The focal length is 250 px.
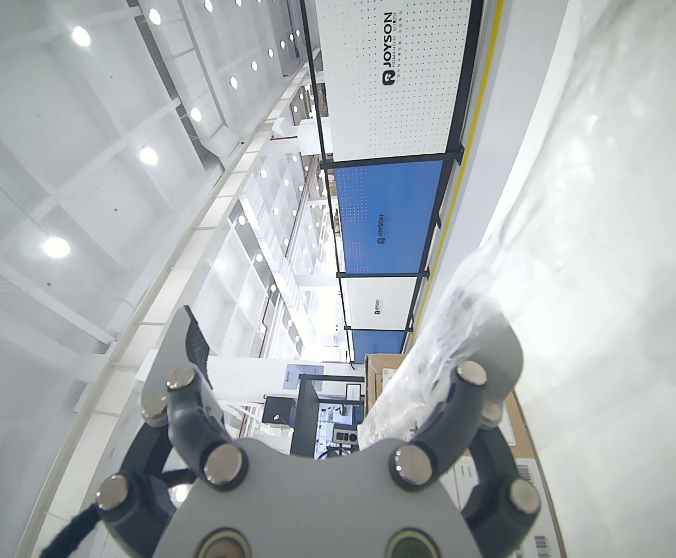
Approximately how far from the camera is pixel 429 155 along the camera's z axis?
1.990 meters

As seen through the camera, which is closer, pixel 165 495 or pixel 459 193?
pixel 165 495

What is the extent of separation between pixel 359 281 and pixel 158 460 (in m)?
3.174

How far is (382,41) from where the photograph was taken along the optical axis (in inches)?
59.46

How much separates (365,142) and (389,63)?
55.3cm

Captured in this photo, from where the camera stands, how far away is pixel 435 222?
2464mm

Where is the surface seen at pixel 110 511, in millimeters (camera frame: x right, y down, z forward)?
(-51, 54, 56)

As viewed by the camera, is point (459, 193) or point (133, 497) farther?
point (459, 193)

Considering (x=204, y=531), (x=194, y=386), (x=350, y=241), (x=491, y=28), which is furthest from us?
(x=350, y=241)

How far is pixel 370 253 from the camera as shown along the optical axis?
286.5cm

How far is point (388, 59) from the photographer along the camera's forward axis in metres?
1.580

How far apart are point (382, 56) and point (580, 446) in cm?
213.3

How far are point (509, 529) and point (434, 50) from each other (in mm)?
2183

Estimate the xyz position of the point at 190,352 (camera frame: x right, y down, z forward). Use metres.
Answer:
(-0.052, 0.027, 0.096)

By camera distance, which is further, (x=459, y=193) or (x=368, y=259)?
(x=368, y=259)

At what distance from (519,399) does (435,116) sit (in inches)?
82.55

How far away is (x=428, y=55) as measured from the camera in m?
1.518

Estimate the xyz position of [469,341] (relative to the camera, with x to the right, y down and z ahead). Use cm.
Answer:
(4.5, 2.0, 8.1)

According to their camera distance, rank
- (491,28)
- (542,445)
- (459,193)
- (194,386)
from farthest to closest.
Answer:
(459,193) → (491,28) → (542,445) → (194,386)

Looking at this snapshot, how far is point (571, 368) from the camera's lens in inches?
7.35

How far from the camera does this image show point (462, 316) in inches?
3.50

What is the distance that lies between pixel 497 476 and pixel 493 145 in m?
1.872

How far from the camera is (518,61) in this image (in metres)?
1.114
